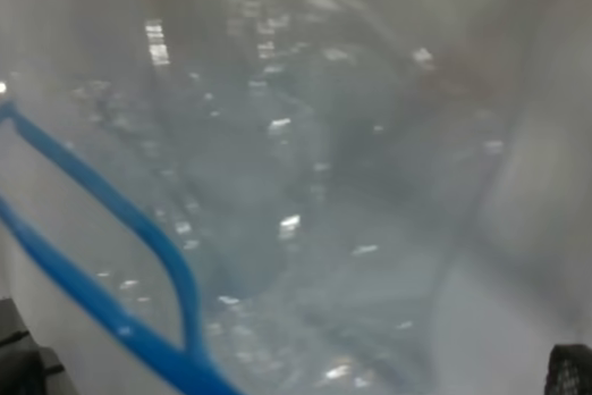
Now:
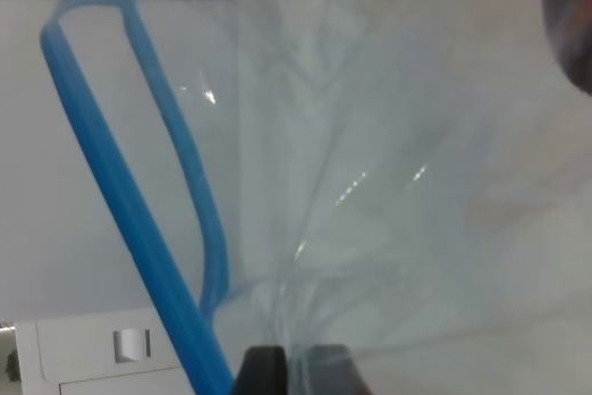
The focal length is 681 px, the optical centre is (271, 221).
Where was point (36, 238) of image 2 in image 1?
out of view
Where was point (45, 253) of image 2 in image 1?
out of view
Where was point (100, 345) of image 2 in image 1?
out of view
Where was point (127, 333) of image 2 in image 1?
out of view
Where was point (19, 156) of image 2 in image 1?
out of view
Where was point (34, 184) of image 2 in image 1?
out of view
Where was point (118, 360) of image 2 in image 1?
out of view
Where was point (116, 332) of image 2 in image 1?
out of view
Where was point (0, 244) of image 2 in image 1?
out of view
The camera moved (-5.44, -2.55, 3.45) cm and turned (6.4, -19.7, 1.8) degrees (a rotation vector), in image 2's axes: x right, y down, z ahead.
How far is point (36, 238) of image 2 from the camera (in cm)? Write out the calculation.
In image 1: out of view, so can't triangulate
Depth by eye ≈ 92.5 cm
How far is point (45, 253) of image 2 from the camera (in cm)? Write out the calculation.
In image 1: out of view, so can't triangulate
Depth by eye ≈ 93.8 cm
